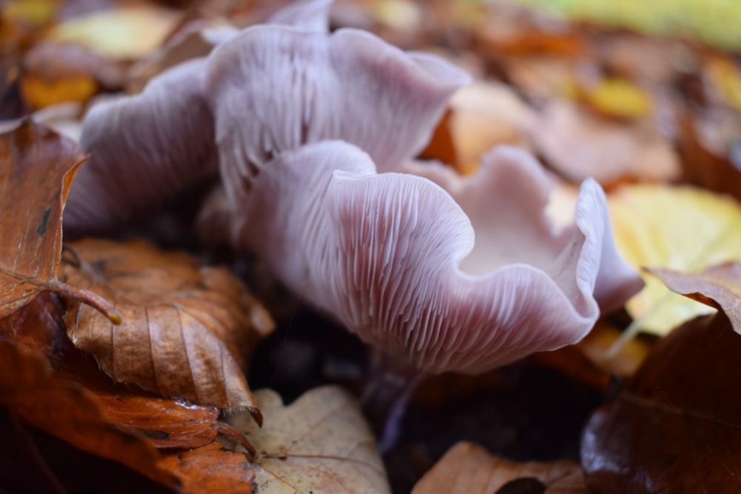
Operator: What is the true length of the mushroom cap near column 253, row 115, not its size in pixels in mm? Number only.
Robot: 97
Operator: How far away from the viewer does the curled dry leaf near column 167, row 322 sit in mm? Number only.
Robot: 158
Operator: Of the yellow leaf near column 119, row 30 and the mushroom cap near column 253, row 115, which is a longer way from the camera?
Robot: yellow leaf
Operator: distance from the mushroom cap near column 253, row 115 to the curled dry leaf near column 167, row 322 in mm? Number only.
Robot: 54
